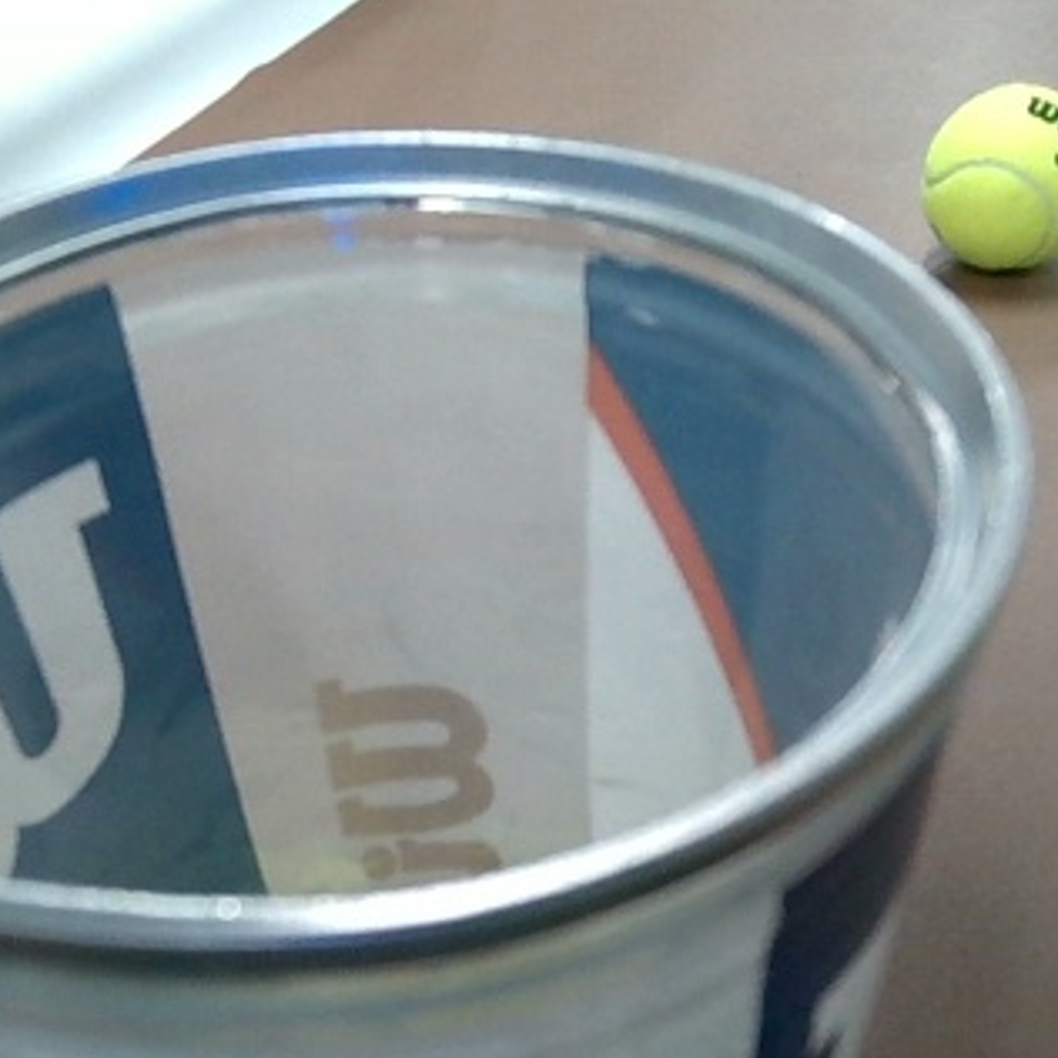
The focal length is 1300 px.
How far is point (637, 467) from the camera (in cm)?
14.5
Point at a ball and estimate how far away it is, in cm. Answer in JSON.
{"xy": [1012, 172], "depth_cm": 49.5}
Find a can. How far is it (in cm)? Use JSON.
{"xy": [292, 657], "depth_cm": 16.4}
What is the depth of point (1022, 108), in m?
0.499
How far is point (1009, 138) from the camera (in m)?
0.495
